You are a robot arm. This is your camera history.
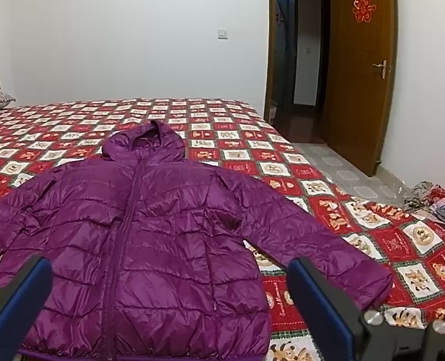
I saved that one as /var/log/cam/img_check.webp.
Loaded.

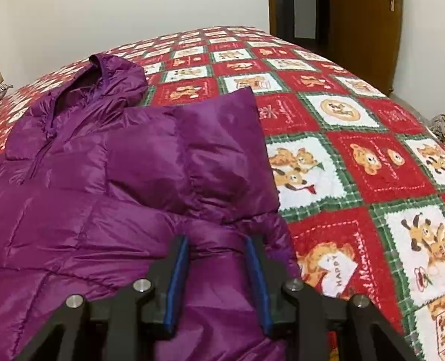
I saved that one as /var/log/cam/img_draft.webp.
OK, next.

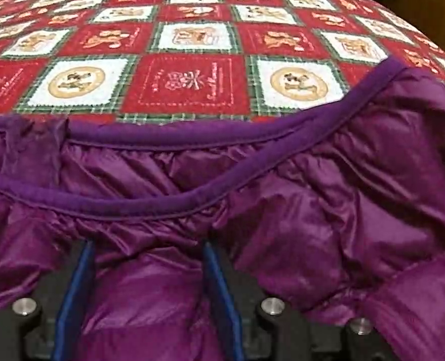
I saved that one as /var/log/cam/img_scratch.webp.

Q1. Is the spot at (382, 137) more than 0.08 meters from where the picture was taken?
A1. yes

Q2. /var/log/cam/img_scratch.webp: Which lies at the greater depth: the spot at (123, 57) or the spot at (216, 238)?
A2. My answer is the spot at (123, 57).

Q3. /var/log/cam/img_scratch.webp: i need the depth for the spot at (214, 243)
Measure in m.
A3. Depth: 0.11 meters.

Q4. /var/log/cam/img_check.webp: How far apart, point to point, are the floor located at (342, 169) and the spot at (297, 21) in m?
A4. About 2.06 meters, straight-line.

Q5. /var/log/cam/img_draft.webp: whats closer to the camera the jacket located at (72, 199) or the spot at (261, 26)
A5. The jacket located at (72, 199) is closer.

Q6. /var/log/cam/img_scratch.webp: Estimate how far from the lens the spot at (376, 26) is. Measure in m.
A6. Close to 0.38 meters.

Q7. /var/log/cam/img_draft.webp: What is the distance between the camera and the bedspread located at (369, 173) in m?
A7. I'd say 0.15 meters.

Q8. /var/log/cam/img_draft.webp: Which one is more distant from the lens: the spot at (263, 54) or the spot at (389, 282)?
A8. The spot at (263, 54) is further away.

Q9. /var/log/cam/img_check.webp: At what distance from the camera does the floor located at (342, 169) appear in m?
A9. It's about 2.26 meters away.

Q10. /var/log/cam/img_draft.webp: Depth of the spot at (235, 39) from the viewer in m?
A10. The spot at (235, 39) sits about 0.54 meters away.

